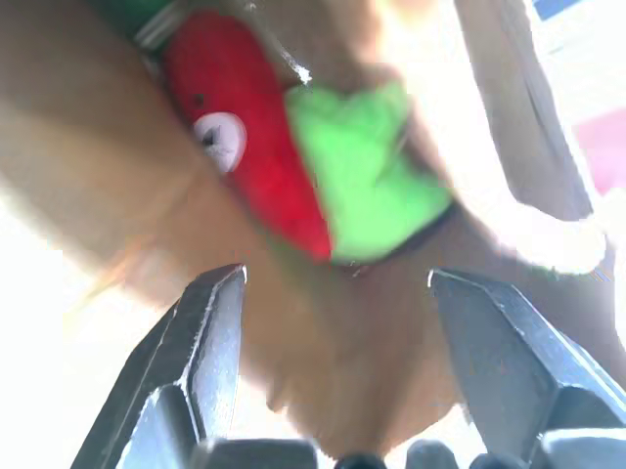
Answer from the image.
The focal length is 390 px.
From this vantage point, how far off is pixel <514, 442>?
A: 3.3 cm
B: 28.6 cm
C: 6.8 cm
D: 14.0 cm
C: 6.8 cm
From this vantage point, how far off is pixel <540, 414>?
A: 6.3 cm
B: 26.7 cm
C: 12.9 cm
D: 3.0 cm
A: 6.3 cm
From this vantage point, how far off is pixel <609, 387>?
A: 3.2 cm
B: 6.2 cm
B: 6.2 cm
From this vantage point, how far off is pixel <514, 300>?
A: 17.0 cm
B: 7.8 cm
C: 37.3 cm
D: 81.7 cm
B: 7.8 cm
From this vantage point, how far off is pixel <201, 396>?
A: 6.6 cm
B: 11.2 cm
A: 6.6 cm
From this vantage point, how far off is pixel <508, 387>?
A: 4.9 cm
B: 7.0 cm
B: 7.0 cm
Length of the straight line joining pixel <514, 442> and pixel <201, 396>?
A: 3.7 cm
B: 5.6 cm
B: 5.6 cm
What distance is there between pixel <202, 343> and pixel <540, 414>?
A: 2.8 cm
B: 5.8 cm
C: 11.8 cm
D: 24.2 cm
B: 5.8 cm
